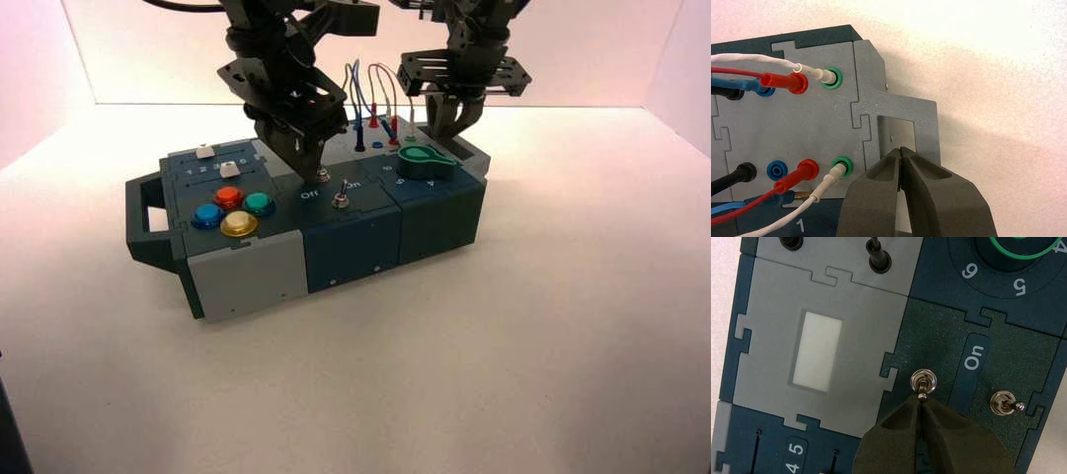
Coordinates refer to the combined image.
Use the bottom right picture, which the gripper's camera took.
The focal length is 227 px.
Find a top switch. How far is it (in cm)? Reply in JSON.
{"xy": [924, 383], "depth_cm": 14.5}
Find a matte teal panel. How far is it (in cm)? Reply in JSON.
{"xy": [954, 320], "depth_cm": 14.1}
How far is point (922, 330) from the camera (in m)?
0.143
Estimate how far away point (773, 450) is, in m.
0.157
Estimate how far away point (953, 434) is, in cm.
8.5
